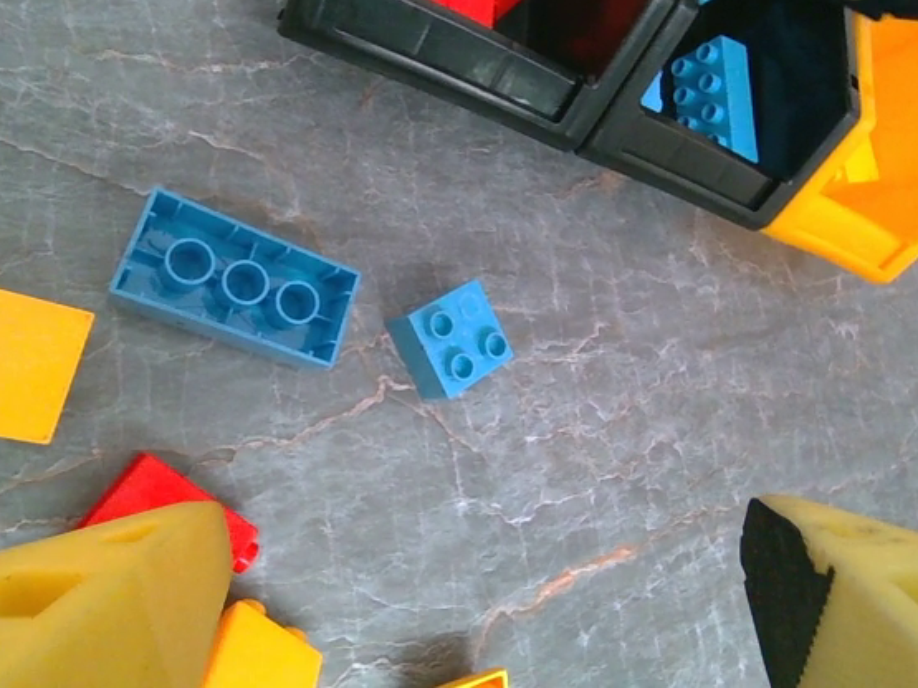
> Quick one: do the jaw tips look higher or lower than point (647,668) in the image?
In the image, the jaw tips appear higher than point (647,668).
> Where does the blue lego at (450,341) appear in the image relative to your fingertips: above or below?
The blue lego at (450,341) appears above the fingertips in the image.
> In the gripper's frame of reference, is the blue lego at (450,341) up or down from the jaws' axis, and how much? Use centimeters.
The up/down move of the end effector in its own frame that lines it up with the blue lego at (450,341) is 4.0 cm down.
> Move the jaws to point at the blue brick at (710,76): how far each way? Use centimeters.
Move 11.1 cm to the right and 2.9 cm up to align with the blue brick at (710,76).
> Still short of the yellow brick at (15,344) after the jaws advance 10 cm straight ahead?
No.
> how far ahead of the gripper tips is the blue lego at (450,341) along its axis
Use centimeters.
Roughly 12.5 cm ahead of the tips.
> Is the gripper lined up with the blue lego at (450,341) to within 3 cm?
No.
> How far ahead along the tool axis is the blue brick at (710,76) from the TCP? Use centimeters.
Looks like 26.4 cm.
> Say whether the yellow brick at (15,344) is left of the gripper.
Yes.
